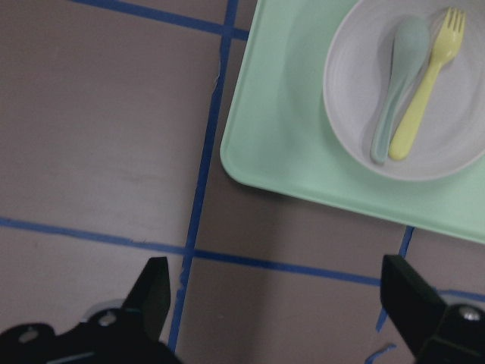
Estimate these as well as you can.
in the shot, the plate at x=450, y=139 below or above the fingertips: above
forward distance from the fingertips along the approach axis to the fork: 0.215 meters
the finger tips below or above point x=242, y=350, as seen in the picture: above
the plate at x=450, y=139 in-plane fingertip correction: 0.198 meters right / 0.036 meters up
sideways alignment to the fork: 0.175 meters right
